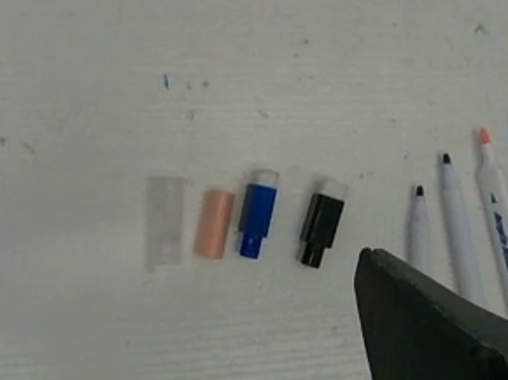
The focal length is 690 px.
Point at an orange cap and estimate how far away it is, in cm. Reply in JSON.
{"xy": [218, 209], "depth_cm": 31.0}
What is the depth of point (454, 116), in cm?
33.2
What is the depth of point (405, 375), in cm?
11.6
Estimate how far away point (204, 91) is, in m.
0.316
